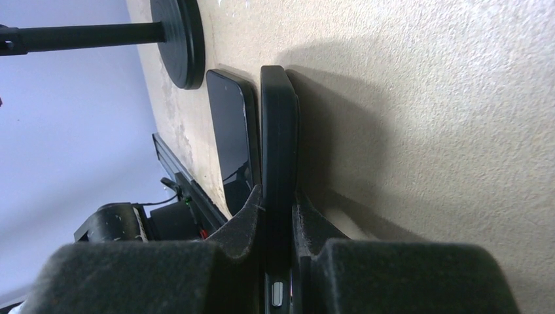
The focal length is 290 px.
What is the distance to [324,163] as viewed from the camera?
5.90 inches

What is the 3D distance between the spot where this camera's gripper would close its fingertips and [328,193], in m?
0.027

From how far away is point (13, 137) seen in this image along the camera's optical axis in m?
0.489

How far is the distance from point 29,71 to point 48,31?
350 millimetres

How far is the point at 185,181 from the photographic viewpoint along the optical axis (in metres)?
0.456

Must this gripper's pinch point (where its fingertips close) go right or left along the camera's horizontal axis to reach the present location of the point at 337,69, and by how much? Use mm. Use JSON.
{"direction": "right", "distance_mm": 25}

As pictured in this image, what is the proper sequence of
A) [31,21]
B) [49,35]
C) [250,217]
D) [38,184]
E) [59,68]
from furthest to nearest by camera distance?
1. [38,184]
2. [59,68]
3. [31,21]
4. [49,35]
5. [250,217]

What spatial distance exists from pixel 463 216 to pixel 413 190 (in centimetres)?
1.9

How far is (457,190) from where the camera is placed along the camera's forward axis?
3.69 inches

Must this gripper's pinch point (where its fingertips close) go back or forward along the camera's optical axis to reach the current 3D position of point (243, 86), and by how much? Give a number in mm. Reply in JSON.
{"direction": "forward", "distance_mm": 36}

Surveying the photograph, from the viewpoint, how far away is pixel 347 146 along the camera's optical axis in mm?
132

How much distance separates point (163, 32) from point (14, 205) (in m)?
0.508

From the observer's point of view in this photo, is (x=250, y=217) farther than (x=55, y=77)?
No

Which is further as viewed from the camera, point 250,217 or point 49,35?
point 49,35

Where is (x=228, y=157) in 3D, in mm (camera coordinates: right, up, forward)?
(-47, 3, 247)

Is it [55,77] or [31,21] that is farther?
[55,77]

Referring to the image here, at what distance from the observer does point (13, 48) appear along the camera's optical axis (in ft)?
0.692

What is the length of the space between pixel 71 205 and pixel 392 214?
669mm

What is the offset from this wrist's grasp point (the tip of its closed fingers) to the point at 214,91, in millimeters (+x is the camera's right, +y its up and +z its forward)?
(-52, 71, 74)

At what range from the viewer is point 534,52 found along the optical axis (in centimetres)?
6.8

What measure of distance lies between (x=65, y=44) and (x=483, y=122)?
0.290 meters

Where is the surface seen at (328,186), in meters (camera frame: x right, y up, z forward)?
(0.024, -0.013, 0.153)

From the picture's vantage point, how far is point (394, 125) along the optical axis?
0.107m

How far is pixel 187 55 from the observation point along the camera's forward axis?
0.799 ft

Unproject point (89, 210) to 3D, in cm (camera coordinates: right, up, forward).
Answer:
(-41.5, -10.4, 60.4)

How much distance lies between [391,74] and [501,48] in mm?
34

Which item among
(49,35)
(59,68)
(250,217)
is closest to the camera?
(250,217)
